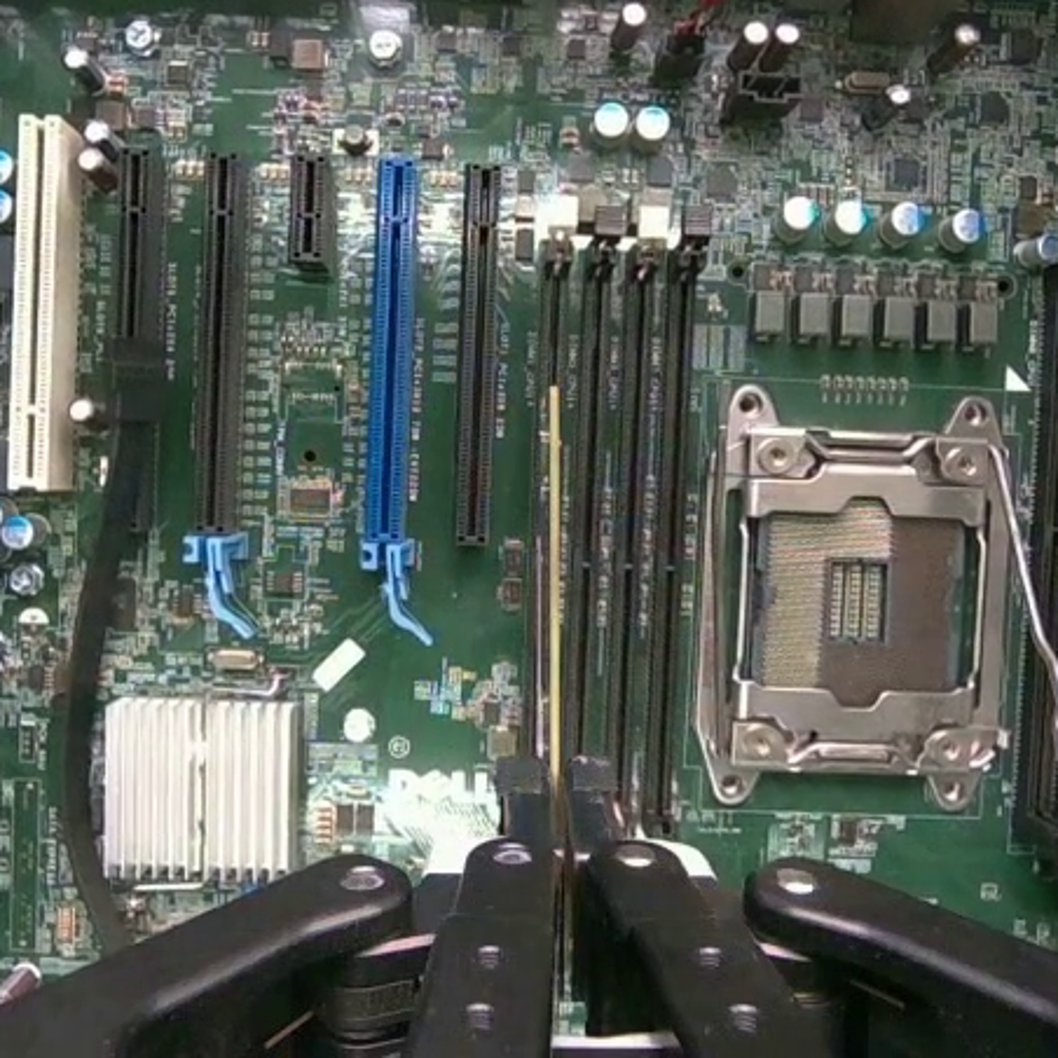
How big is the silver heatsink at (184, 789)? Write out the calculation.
True span ≈ 4.6 cm
Endpoints: (106, 789), (298, 789)
Span in the image = 298 − 106 = 192 px
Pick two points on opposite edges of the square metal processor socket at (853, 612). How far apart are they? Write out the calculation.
True span ≈ 8.3 cm
Endpoints: (848, 770), (859, 431)
Span in the image = √((859 − 848)² + (770 − 431)²) = 339 px
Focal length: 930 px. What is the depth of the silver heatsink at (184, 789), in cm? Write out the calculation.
Distance from the camera = focal length × true span ÷ span in the image = 930 × 4.6 ÷ 192 = 22.3 cm
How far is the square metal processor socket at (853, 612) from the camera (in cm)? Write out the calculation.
Distance from the camera = focal length × true span ÷ span in the image = 930 × 8.3 ÷ 339 = 22.8 cm
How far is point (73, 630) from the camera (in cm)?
21.6
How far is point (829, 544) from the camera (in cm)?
22.5
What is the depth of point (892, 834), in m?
0.230
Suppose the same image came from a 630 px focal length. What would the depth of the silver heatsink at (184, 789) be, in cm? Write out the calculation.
Distance from the camera = focal length × true span ÷ span in the image = 630 × 4.6 ÷ 192 = 15.1 cm
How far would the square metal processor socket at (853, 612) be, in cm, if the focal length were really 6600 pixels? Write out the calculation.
Distance from the camera = focal length × true span ÷ span in the image = 6600 × 8.3 ÷ 339 = 161.6 cm
